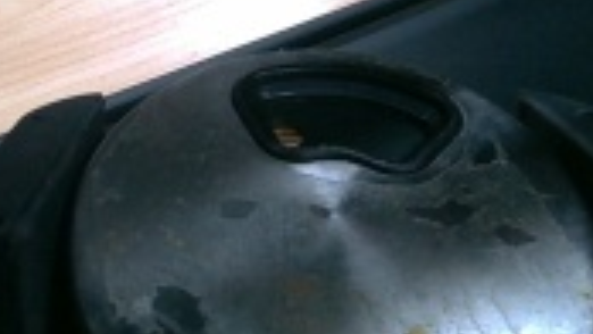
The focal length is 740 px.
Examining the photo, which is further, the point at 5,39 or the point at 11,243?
the point at 5,39

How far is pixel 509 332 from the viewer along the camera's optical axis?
71mm

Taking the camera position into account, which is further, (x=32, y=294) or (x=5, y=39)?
(x=5, y=39)

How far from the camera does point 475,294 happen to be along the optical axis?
7.4cm

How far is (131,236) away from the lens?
0.247ft

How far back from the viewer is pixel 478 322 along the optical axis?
7.2 cm

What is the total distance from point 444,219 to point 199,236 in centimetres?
2.6

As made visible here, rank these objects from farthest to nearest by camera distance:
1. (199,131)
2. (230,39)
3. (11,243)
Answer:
(230,39)
(199,131)
(11,243)

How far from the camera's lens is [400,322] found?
70mm

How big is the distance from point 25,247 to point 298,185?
1.14 inches

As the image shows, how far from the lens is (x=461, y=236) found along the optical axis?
0.078m

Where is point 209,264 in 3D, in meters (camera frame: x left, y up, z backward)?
(0.009, -0.009, -0.073)

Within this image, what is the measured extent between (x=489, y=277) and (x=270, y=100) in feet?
0.123

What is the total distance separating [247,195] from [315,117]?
0.079 feet

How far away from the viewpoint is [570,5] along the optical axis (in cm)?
31.0

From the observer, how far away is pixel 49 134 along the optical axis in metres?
0.088

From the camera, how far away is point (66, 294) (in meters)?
0.082

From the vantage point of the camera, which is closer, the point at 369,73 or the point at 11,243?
the point at 11,243

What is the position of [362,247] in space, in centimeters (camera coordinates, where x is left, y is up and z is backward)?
(-0.6, -0.8, -7.6)

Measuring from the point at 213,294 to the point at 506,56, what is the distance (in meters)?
0.238

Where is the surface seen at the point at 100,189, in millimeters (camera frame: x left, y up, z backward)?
(22, -2, -80)

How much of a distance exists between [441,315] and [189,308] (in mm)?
23

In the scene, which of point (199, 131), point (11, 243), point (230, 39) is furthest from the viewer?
point (230, 39)
